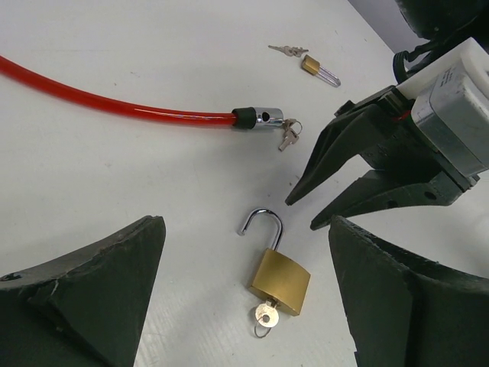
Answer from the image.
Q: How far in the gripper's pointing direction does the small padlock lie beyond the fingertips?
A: 0.017 m
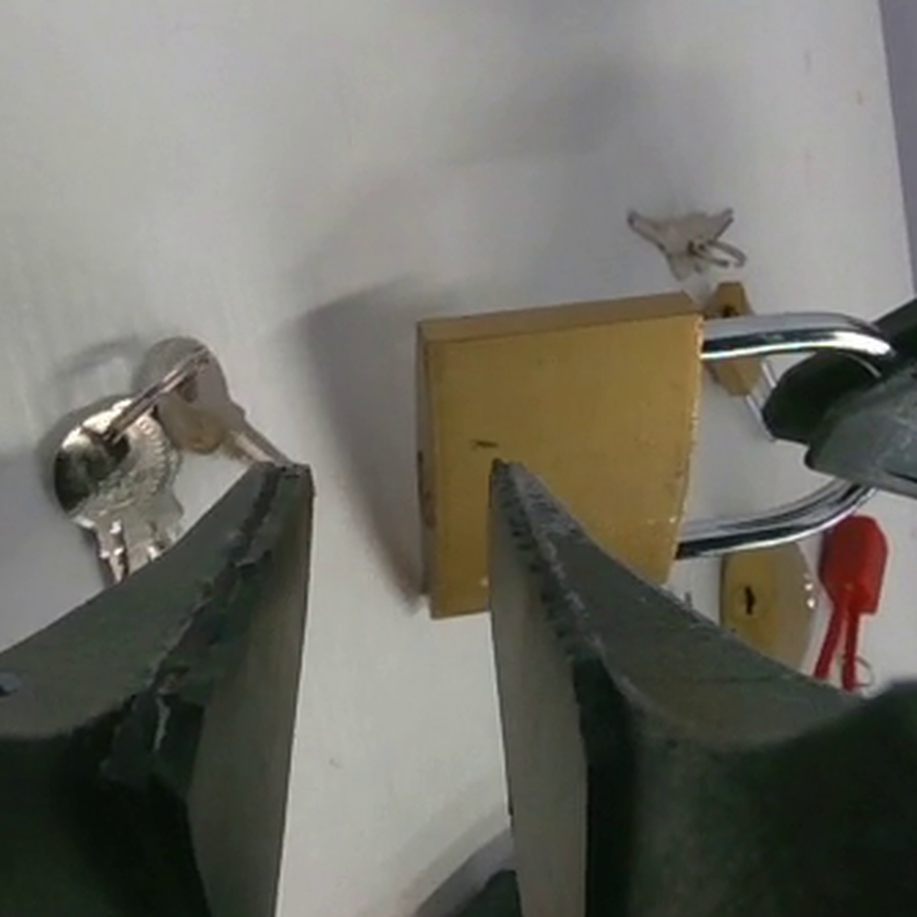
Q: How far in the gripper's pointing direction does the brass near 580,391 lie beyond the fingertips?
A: 0.036 m
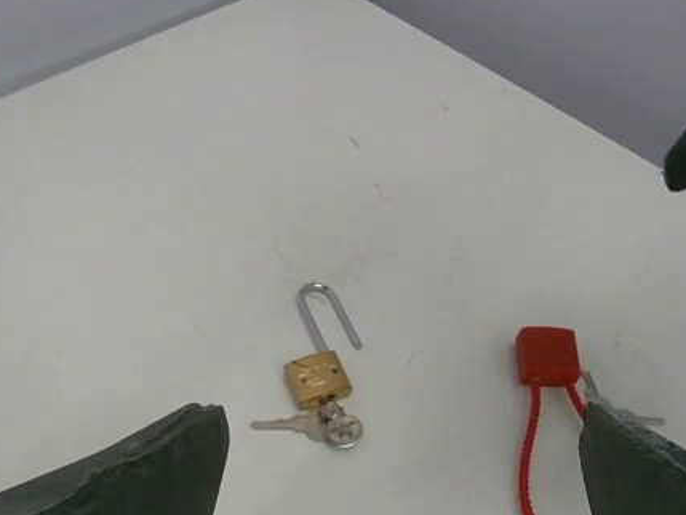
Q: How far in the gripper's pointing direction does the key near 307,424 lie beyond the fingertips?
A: 0.098 m
